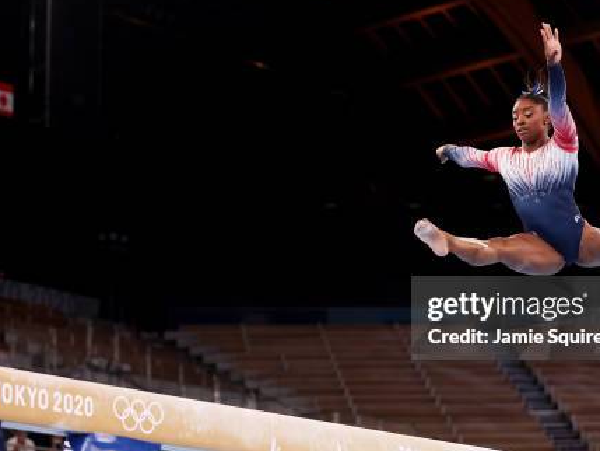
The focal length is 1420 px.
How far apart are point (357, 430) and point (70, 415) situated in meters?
2.07

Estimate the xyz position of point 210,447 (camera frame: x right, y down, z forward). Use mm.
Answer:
(-525, 1301, 8338)

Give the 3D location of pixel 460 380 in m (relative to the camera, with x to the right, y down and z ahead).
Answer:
(2.83, 2.72, 24.93)

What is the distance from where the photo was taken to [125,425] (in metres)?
7.96

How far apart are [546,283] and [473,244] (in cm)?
274

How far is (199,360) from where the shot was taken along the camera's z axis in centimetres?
2620

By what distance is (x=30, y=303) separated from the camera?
85.3 feet

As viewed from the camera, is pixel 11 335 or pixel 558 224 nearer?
pixel 558 224

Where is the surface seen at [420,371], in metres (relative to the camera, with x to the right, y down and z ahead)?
(2.16, 2.62, 25.41)

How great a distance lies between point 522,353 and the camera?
42.3ft

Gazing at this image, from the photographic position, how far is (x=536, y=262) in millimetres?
10057

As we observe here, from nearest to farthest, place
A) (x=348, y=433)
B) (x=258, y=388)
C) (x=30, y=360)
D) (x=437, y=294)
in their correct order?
(x=348, y=433)
(x=437, y=294)
(x=30, y=360)
(x=258, y=388)

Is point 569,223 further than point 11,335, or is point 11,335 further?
point 11,335

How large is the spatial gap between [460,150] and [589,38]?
13.0m

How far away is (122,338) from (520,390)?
23.3 ft

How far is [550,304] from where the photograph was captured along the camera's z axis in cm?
1196

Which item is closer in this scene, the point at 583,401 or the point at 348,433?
the point at 348,433

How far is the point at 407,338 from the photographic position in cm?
2653

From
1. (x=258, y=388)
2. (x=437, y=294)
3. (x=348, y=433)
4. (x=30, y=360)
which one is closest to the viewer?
(x=348, y=433)

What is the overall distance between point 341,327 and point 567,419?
5.19m

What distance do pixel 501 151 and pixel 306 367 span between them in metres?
15.9

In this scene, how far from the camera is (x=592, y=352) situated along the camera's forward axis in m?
12.6

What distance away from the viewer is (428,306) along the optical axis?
1272cm
